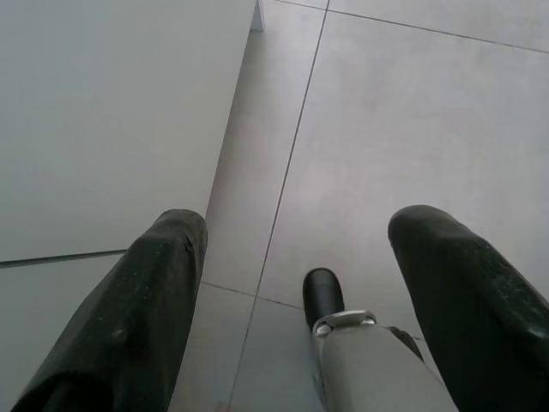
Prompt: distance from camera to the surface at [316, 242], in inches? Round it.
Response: 25

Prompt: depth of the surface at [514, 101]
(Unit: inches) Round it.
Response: 26

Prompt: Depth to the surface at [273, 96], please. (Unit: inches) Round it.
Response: 26

